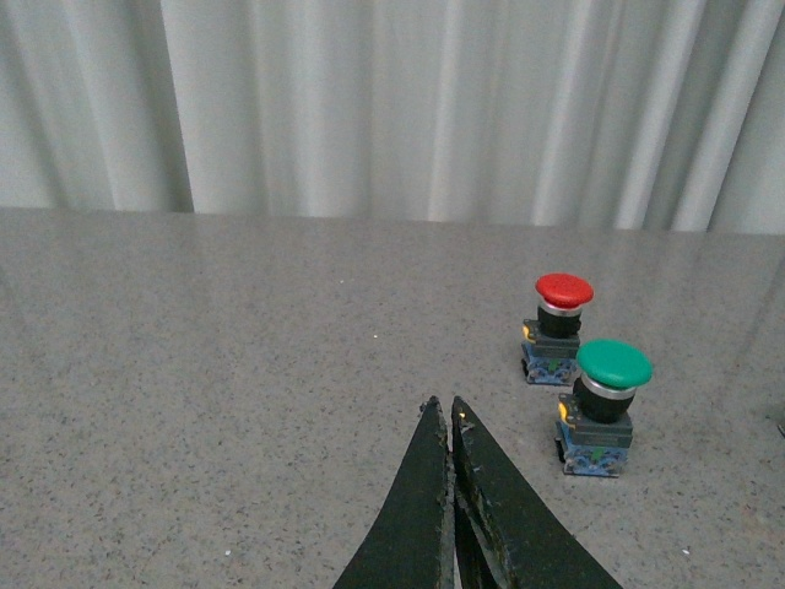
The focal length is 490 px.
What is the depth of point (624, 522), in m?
0.258
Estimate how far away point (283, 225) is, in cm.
65.3
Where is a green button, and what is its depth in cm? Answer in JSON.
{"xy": [611, 362], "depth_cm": 25.2}
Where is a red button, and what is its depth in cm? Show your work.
Pixel: (566, 291)
Opposite edges: (537, 291), (593, 291)
Apparent size = 593 − 537 = 56 px
Real size ≈ 3.6 cm
Distance = focal length × real size ÷ apparent size = 490 × 3.6 ÷ 56 = 31.5 cm
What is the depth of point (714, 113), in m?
0.598
